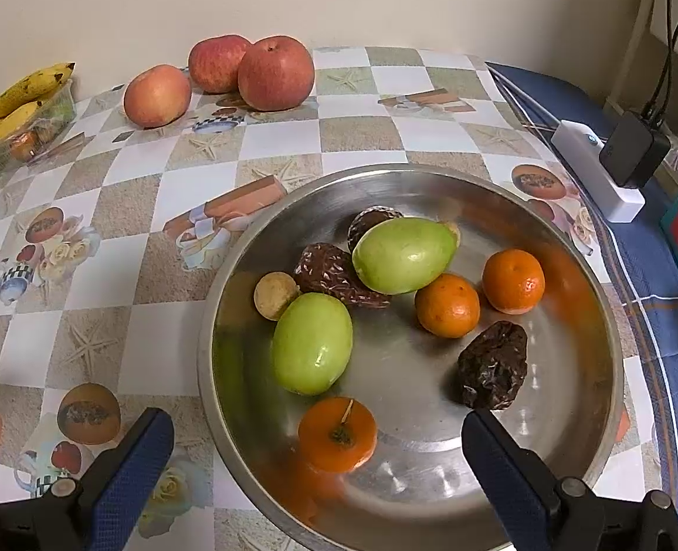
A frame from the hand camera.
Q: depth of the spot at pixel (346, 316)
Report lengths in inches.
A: 7.0 inches
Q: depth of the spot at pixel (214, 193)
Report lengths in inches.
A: 10.1 inches
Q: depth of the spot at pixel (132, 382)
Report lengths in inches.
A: 7.2 inches
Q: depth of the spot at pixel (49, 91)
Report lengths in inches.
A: 12.3 inches
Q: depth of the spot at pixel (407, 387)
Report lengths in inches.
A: 7.3 inches
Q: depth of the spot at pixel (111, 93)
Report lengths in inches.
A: 15.7 inches
